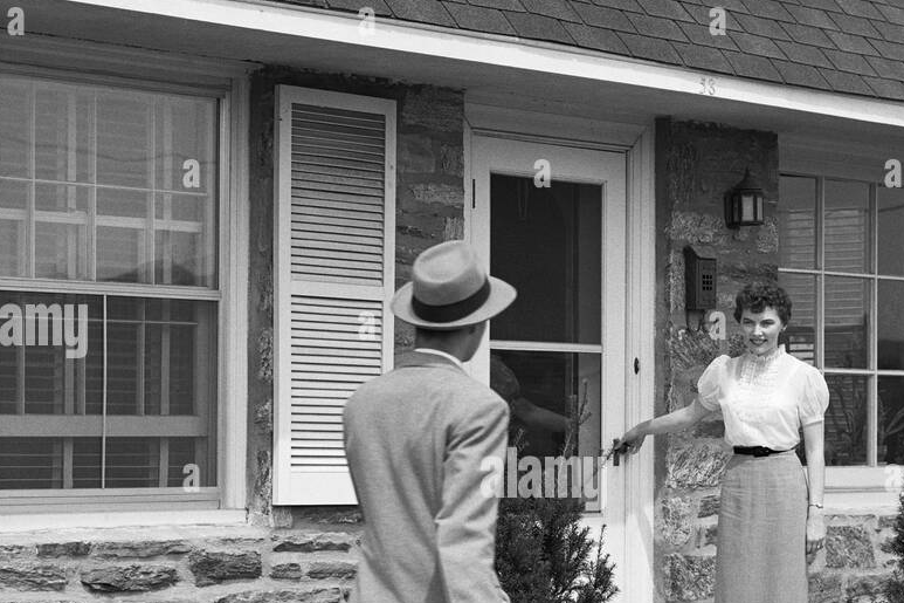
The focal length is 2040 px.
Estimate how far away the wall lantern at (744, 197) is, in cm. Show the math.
Edge pixels: (747, 170), (747, 229)
Real size ≈ 28.5 cm
Size in pixels = 229 - 170 = 59 px
Depth = focal length · real size / size in pixels = 2040 · 28.5 / 59 = 985.4 cm
